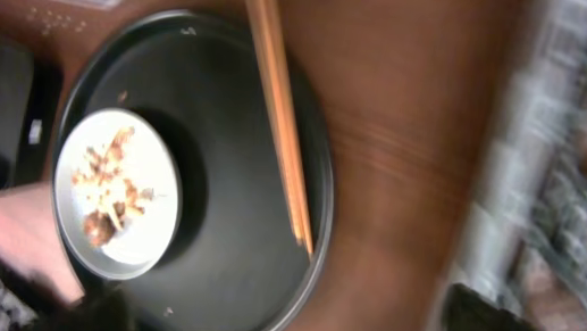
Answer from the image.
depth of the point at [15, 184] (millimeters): 457
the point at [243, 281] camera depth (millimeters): 364
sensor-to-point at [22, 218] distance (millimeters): 506
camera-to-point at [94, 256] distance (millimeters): 430
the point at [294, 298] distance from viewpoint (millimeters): 337
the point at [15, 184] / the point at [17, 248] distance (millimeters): 115
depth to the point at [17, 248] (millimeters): 512
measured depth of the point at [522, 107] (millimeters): 222
